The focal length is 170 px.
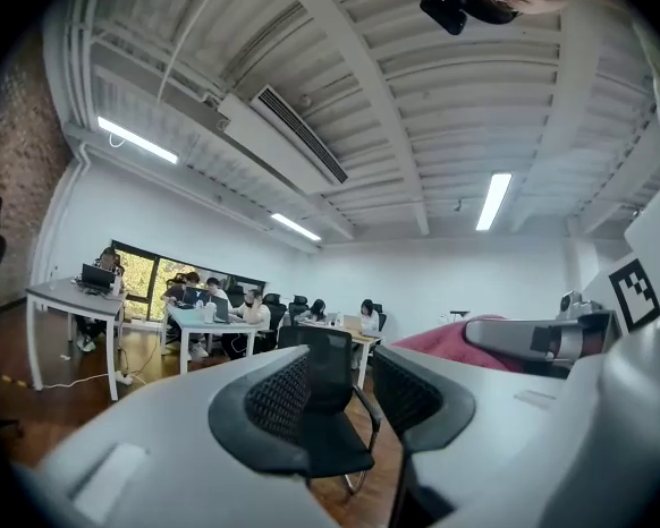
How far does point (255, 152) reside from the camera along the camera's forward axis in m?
1.680

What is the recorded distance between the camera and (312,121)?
5.066ft

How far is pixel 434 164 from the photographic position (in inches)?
69.12

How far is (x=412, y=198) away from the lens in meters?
2.120

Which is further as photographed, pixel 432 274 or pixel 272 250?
pixel 272 250

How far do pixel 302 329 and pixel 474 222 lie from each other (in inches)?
133.73

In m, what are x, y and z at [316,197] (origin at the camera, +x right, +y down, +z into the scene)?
(-0.231, -1.143, 2.842)

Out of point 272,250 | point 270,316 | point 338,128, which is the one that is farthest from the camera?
point 272,250

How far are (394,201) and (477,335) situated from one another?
2.998 meters

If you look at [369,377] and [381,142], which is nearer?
[381,142]

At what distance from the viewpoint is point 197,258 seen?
2.992 m

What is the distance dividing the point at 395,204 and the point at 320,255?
2.636m

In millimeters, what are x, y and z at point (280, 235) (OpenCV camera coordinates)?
(-1089, -639, 3698)

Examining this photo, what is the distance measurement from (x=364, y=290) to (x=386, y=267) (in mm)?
666

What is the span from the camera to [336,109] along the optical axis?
4.471 feet

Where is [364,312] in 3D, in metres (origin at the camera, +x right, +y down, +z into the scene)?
(0.579, 0.815, 2.778)

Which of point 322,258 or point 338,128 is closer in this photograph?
point 338,128

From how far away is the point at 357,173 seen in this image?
2281mm

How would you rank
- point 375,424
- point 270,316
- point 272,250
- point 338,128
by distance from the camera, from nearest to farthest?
1. point 375,424
2. point 338,128
3. point 270,316
4. point 272,250

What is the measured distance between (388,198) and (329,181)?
1150 mm

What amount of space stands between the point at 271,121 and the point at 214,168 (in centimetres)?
179.7

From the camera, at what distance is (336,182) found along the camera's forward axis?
2108 millimetres

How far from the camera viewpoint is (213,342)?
235.7 centimetres
